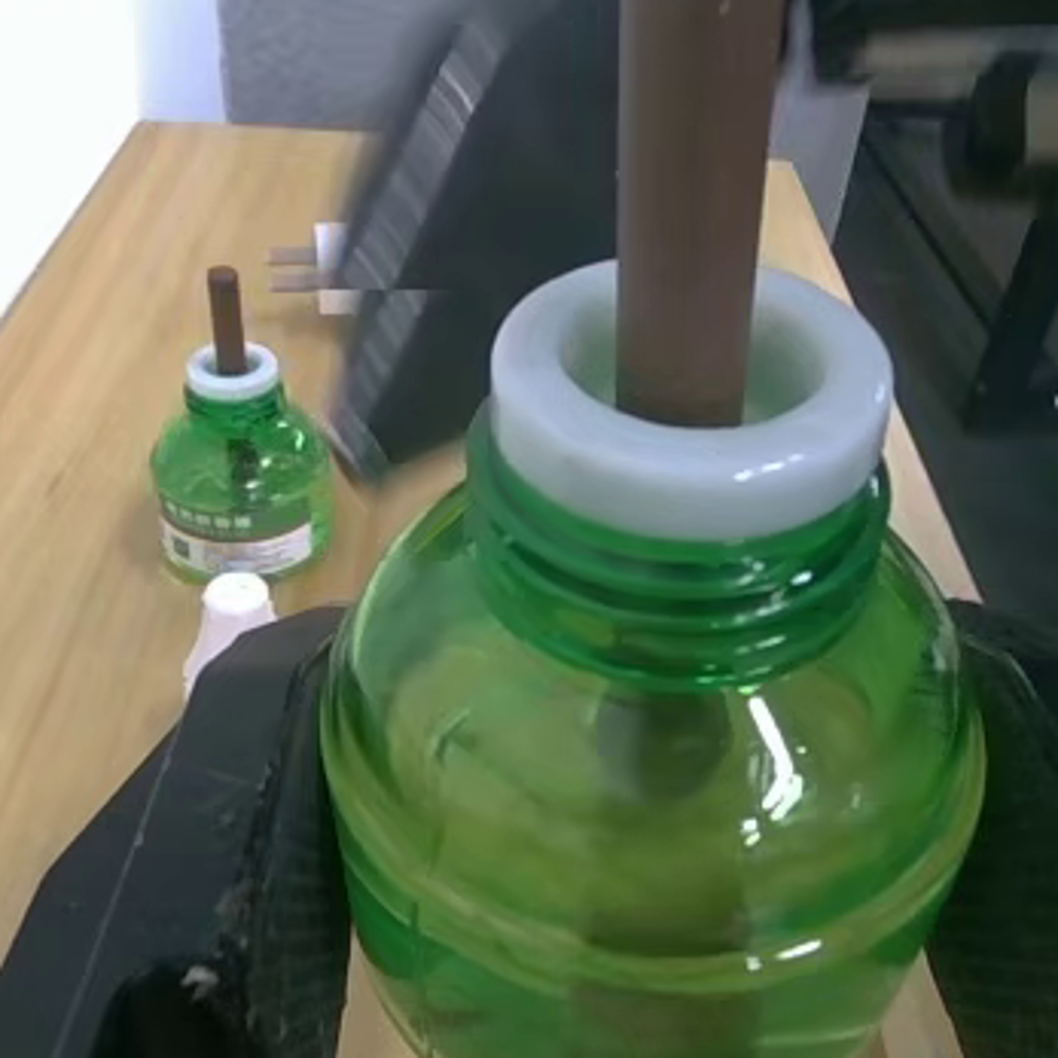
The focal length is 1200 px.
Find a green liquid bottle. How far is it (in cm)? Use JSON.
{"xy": [657, 757], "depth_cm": 6.6}
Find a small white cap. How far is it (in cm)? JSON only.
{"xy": [263, 370], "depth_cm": 28.7}
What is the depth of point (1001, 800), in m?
0.07
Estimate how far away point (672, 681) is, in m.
0.07
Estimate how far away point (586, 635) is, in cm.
6.6
